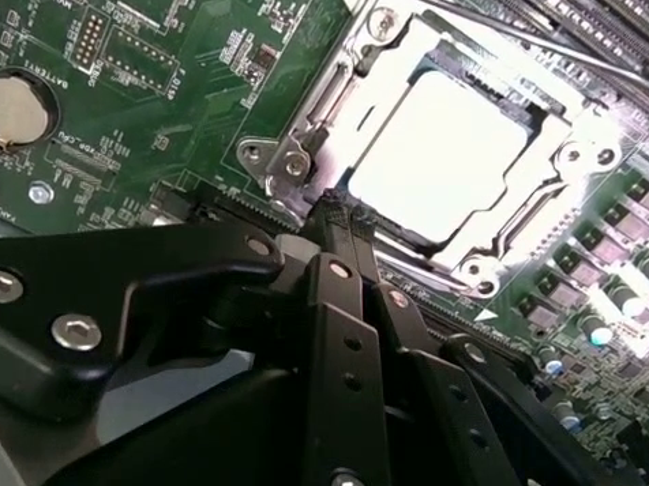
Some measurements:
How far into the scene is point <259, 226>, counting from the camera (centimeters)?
17.2 cm
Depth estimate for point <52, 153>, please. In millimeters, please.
164 mm
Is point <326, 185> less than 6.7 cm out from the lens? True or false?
false
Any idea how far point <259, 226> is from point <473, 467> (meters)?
0.112 m
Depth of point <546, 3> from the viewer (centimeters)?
15.0 cm
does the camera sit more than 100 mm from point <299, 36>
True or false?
true
